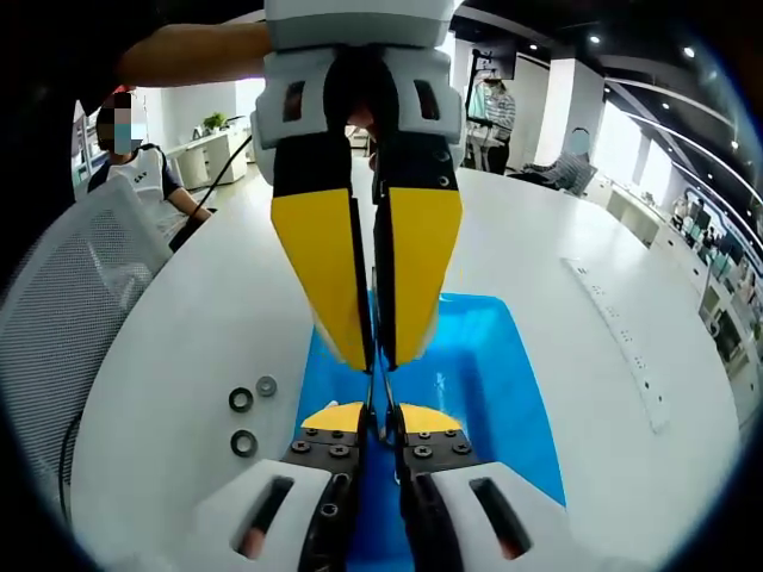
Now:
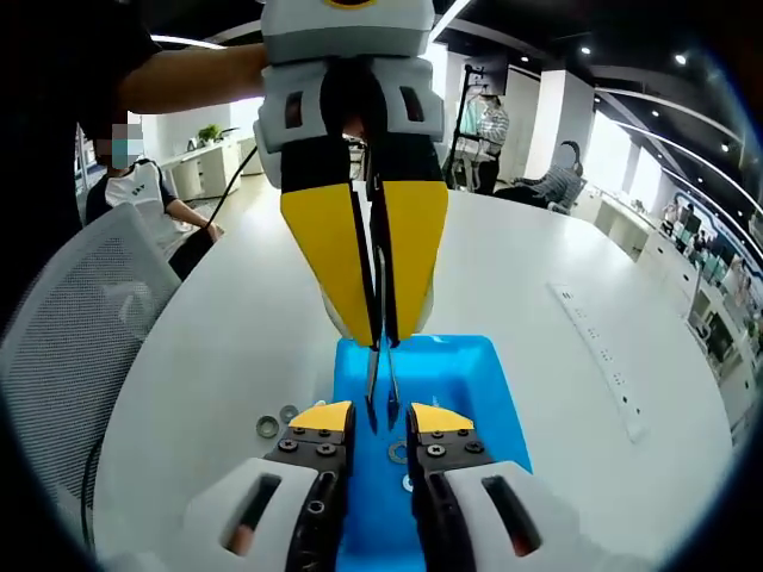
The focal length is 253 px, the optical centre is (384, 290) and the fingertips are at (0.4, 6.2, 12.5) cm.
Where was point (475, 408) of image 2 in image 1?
[486, 384]
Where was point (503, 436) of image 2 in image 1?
[521, 414]
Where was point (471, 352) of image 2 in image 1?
[484, 314]
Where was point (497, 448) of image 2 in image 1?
[512, 429]
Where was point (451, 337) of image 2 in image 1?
[461, 297]
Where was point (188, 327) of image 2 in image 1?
[176, 302]
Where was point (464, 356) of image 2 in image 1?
[476, 320]
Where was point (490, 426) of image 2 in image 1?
[505, 404]
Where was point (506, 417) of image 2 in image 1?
[524, 392]
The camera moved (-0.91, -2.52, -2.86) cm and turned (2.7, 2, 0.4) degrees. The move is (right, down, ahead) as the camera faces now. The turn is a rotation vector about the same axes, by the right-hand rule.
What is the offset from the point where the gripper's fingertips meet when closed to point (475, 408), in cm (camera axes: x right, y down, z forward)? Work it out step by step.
Match in image 1: (486, 384)
Lens distortion: too large to triangulate
Estimated depth ~ 18.4 cm
Right of the camera ~ 7.6 cm
Down from the camera ~ 9.8 cm
Offset = (right, down, depth) - fingertips = (7.6, 9.8, 18.4) - (0.4, 6.2, 12.5) = (7.2, 3.6, 5.9) cm
Would the fingertips close on that exact spot? no
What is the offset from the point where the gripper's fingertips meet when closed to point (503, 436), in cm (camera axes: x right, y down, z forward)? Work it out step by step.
Match in image 1: (521, 414)
Lens distortion: too large to triangulate
Estimated depth ~ 13.8 cm
Right of the camera ~ 8.2 cm
Down from the camera ~ 10.0 cm
Offset = (right, down, depth) - fingertips = (8.2, 10.0, 13.8) - (0.4, 6.2, 12.5) = (7.8, 3.8, 1.3) cm
Would the fingertips close on that exact spot? no
